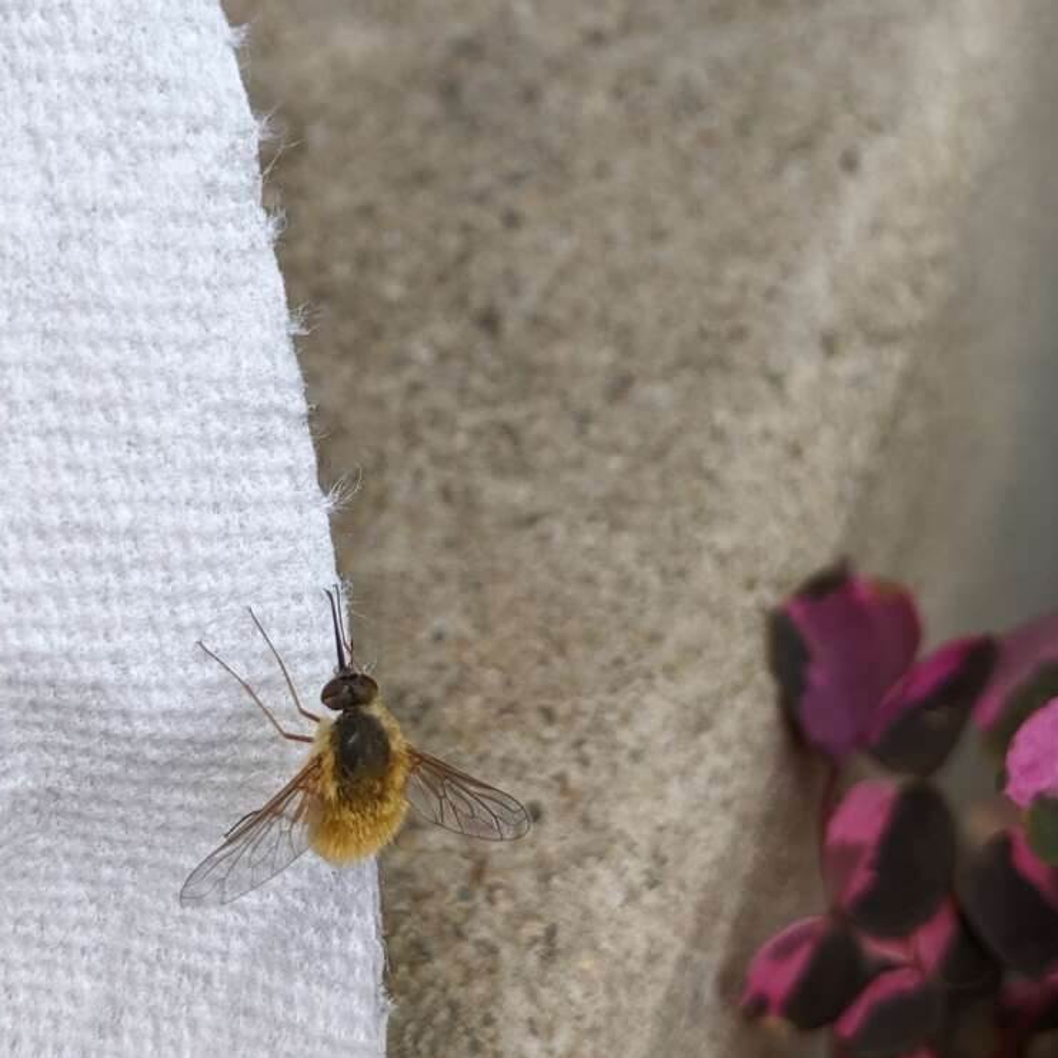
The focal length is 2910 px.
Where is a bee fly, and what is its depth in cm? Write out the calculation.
Pixel: (346, 786)
Opposite edges: (179, 894), (503, 788)
Span in pixels = √((503 - 179)² + (894 - 788)²) = 341 px
Real span ≈ 2.1 cm
Depth = focal length × real span / span in pixels = 2910 × 2.1 / 341 = 17.9 cm
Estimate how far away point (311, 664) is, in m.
0.180
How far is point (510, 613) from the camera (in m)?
0.224
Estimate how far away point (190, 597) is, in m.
0.176
